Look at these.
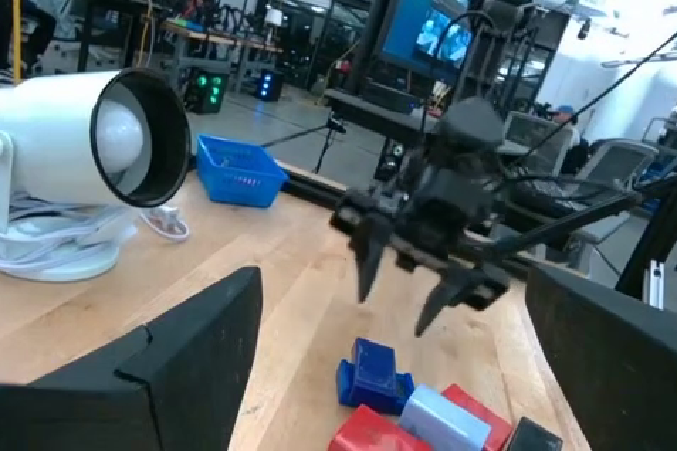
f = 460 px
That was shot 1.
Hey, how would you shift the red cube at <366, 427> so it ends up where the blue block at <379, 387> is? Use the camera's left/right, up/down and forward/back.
1.1 centimetres to the right, then 1.0 centimetres up, then 3.9 centimetres forward

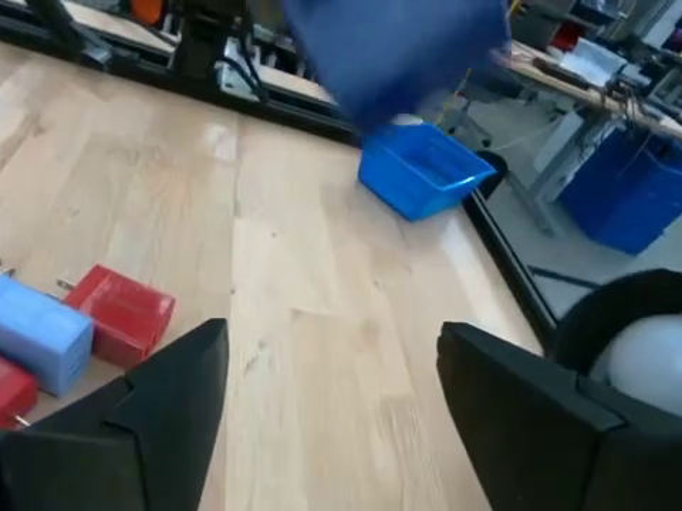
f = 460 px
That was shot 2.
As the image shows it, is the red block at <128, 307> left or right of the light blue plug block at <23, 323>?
right

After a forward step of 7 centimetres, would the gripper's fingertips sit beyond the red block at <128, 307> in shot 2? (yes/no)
no

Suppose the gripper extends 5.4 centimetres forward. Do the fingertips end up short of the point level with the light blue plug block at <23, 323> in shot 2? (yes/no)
yes

